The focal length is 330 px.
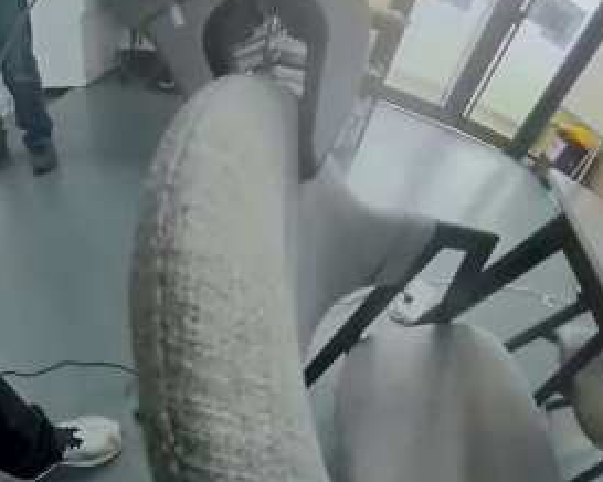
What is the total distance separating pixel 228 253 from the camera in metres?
0.075

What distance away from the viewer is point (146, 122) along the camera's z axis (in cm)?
186.7

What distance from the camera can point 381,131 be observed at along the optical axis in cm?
250.6

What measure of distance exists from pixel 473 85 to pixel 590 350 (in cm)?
297.6

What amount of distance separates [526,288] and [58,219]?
2157 mm

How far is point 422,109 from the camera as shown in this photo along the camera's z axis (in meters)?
3.028

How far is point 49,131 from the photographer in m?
1.413

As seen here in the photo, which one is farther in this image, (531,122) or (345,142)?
(531,122)

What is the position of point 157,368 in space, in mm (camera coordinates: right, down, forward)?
(-29, 23, 59)

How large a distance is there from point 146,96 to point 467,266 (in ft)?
7.527

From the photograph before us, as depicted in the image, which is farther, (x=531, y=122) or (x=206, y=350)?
(x=531, y=122)

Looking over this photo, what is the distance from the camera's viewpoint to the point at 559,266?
72.79 inches

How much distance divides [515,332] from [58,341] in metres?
1.720

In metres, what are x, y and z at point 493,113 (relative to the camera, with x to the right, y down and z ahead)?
(1.756, -1.306, 2.999)

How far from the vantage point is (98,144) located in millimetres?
1621

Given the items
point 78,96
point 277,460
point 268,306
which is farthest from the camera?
point 78,96

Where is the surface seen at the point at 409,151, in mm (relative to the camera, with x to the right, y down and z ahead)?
(741, -654, 2371)

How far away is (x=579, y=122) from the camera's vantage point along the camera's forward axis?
280.8 centimetres

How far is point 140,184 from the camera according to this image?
4.687ft

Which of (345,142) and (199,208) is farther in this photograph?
(345,142)

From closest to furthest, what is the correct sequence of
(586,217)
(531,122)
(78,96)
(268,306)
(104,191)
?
(268,306) → (586,217) → (104,191) → (78,96) → (531,122)

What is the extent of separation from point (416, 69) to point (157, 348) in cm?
332.6

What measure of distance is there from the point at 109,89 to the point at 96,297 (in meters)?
1.820
